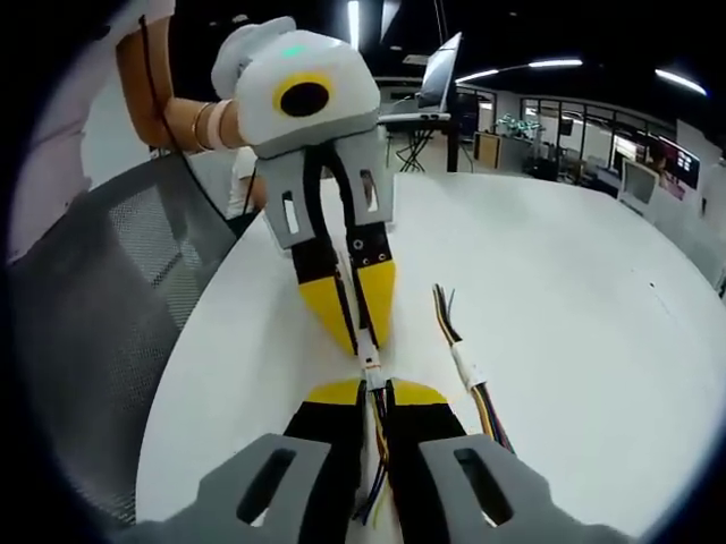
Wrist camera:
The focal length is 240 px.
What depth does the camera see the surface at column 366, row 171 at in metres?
0.133 m
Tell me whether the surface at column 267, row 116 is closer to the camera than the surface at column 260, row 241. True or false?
true
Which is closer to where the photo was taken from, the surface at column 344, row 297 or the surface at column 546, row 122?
the surface at column 344, row 297
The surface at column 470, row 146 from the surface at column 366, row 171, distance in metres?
5.862 m
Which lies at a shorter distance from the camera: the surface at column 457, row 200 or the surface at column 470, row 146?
the surface at column 457, row 200
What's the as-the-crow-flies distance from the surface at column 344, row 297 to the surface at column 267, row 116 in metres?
0.107 m
